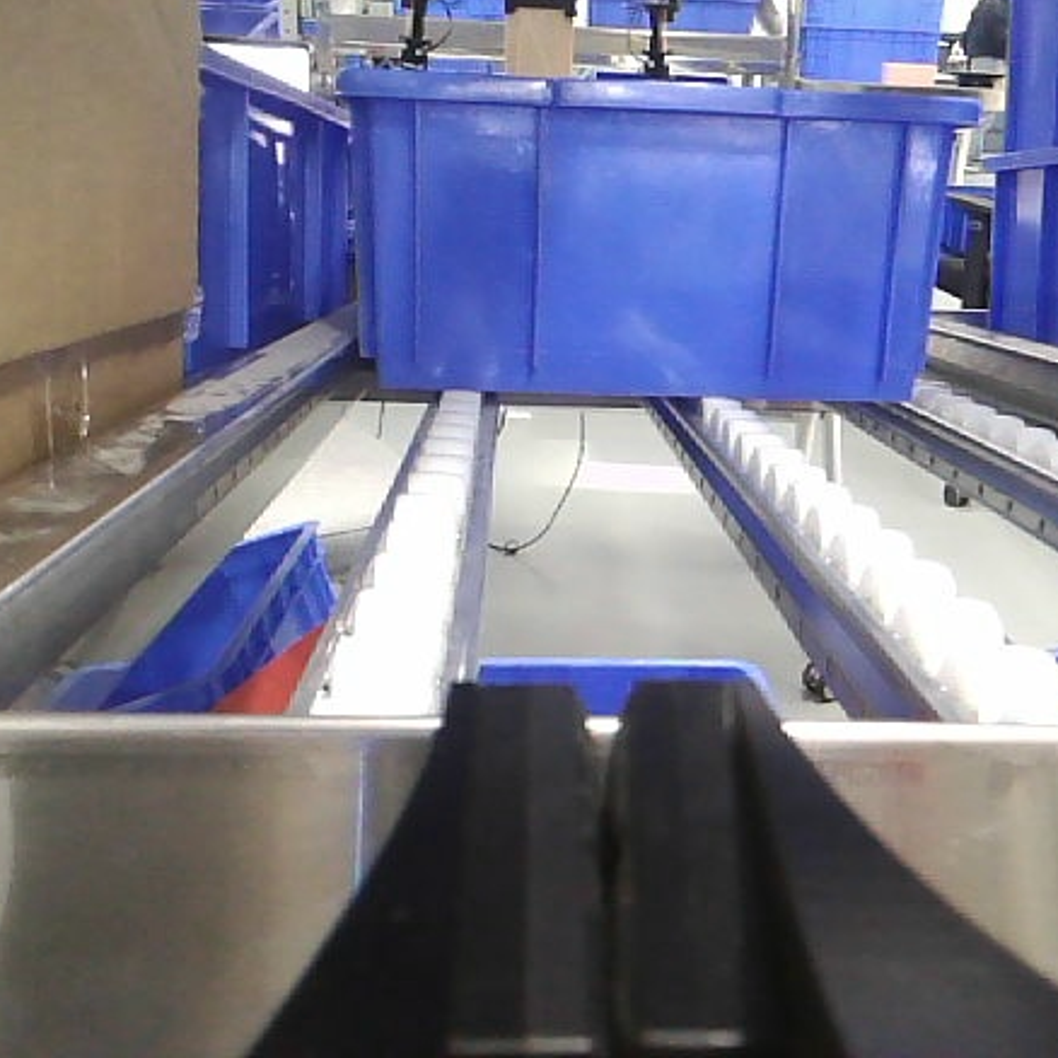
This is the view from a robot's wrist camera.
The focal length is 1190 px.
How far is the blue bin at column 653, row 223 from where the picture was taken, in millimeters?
The depth is 681 mm.
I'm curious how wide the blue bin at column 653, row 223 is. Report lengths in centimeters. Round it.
Approximately 18 cm.
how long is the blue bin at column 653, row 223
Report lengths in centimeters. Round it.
It measures roughly 34 cm.
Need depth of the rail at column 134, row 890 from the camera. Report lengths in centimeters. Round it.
Around 18 cm.
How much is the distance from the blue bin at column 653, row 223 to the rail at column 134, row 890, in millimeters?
Looks like 545 mm.
